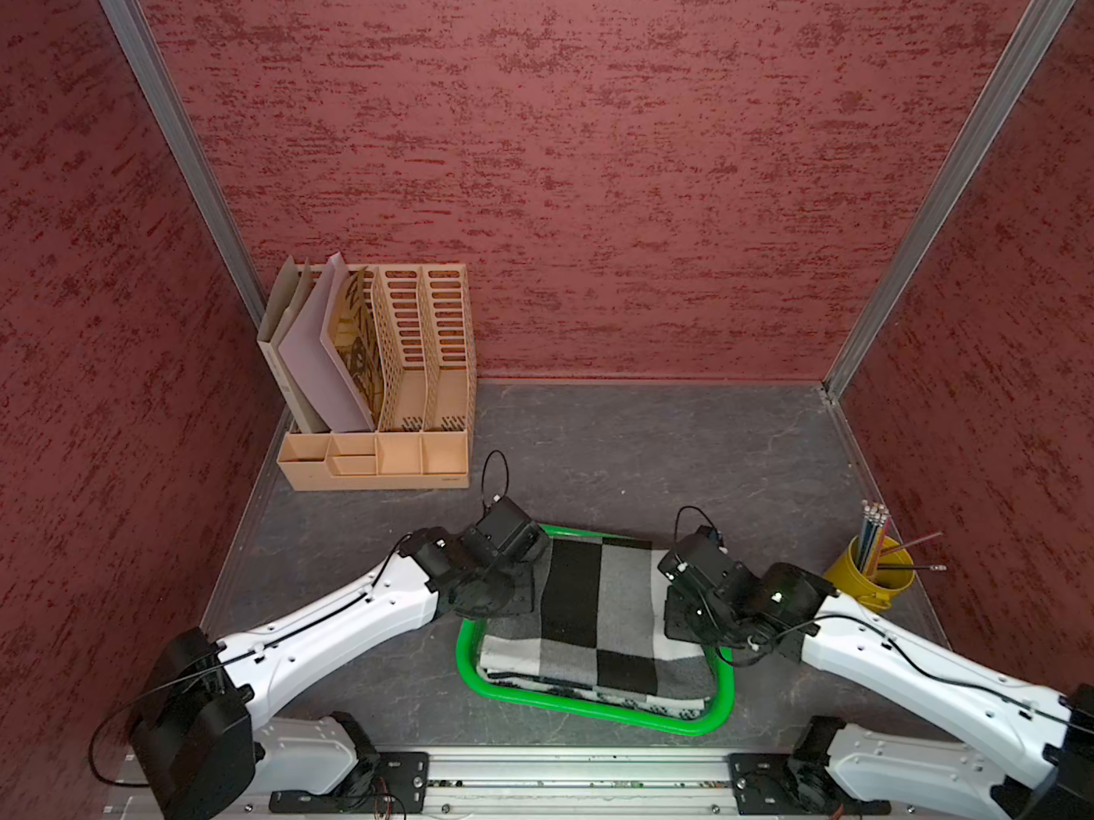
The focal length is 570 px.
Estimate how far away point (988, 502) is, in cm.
84.8
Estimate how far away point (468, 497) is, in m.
1.05
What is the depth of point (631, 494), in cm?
105.0
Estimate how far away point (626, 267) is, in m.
1.05
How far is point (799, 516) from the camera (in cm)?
103.0
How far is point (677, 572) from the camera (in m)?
0.62
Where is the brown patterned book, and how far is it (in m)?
(354, 329), 1.026 m
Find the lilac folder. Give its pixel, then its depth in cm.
(328, 396), 104.3 cm
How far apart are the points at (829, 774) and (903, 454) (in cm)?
64.3
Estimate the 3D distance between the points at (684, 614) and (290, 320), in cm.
73.4
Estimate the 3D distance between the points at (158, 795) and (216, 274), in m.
0.83
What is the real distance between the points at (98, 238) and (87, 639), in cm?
50.1
